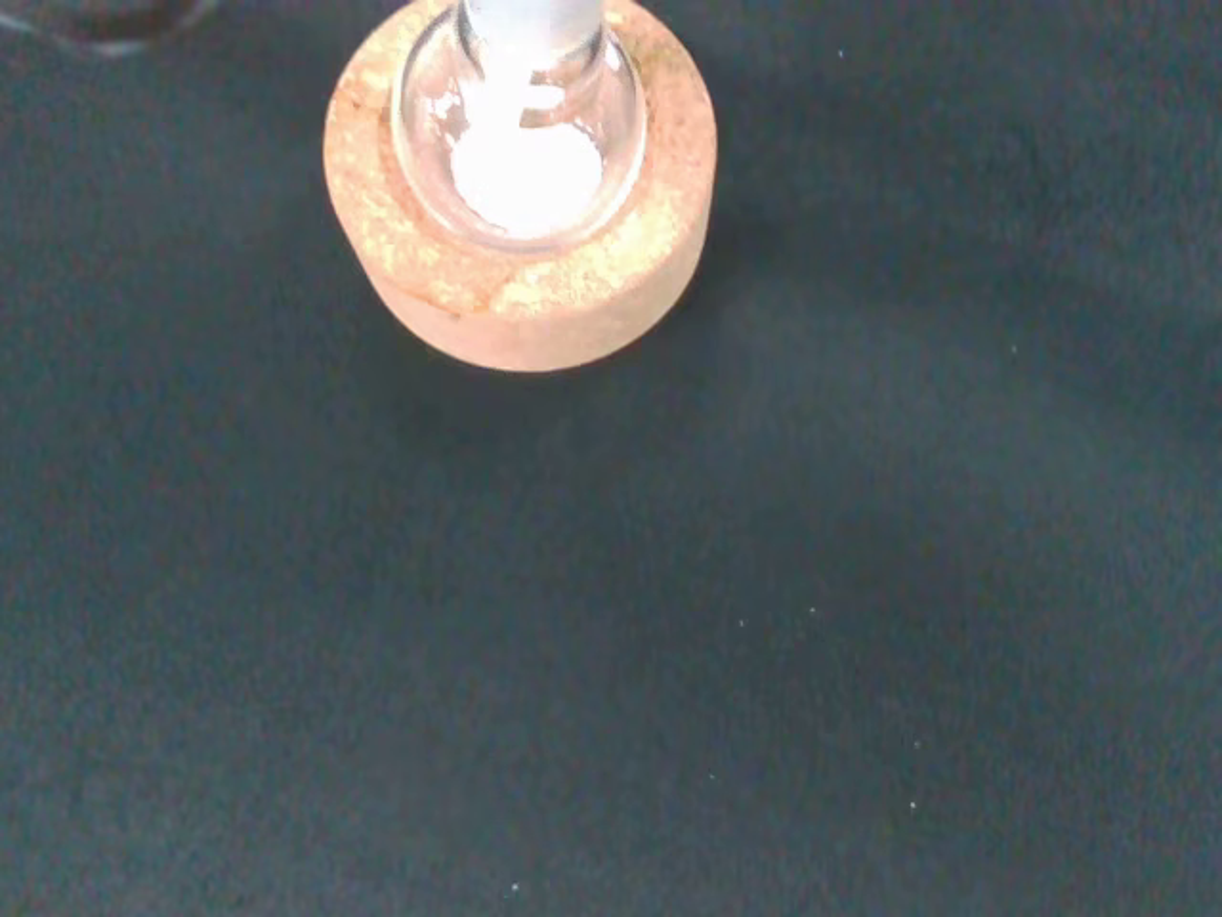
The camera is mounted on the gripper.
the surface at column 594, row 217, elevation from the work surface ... 2.9 centimeters
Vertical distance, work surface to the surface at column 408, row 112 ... 3.3 centimeters
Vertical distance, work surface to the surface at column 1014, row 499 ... 0.0 centimeters
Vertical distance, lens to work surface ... 23.8 centimeters
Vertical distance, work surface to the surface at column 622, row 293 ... 2.6 centimeters
